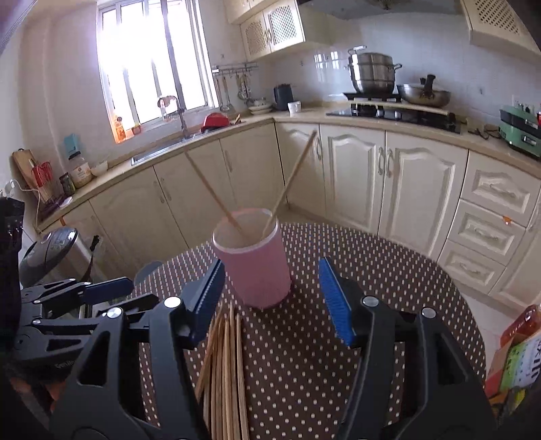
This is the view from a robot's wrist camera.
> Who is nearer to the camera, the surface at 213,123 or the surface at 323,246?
the surface at 323,246
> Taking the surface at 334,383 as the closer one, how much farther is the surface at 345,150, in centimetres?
89.8 cm
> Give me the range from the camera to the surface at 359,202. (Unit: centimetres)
113.5 cm
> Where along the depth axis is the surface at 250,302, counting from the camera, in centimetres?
26.2 cm
